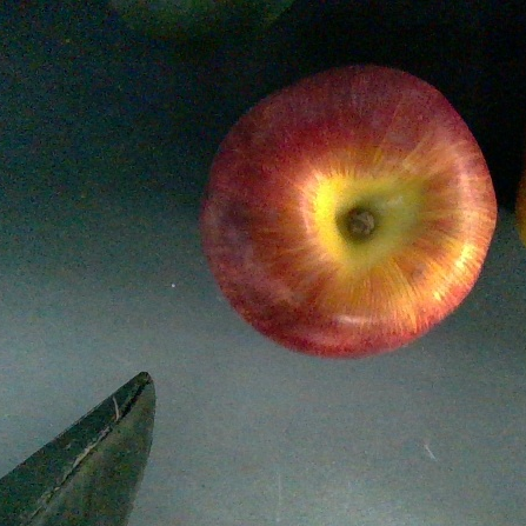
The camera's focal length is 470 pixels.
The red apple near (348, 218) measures 7.4cm across.
